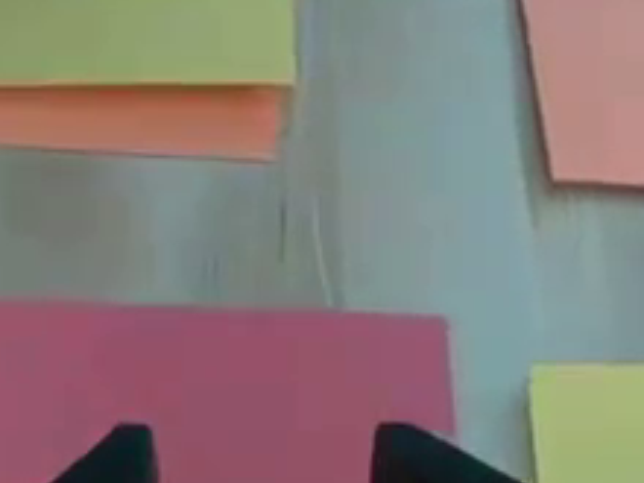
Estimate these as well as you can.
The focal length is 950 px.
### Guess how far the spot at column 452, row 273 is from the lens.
8.6 inches

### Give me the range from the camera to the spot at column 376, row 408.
7.8 inches

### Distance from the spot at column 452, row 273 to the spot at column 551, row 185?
1.4 inches

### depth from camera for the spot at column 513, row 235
8.9 inches

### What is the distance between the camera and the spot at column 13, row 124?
9.3 inches

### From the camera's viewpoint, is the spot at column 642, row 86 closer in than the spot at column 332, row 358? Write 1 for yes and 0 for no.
0

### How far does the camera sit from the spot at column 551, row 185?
9.3 inches

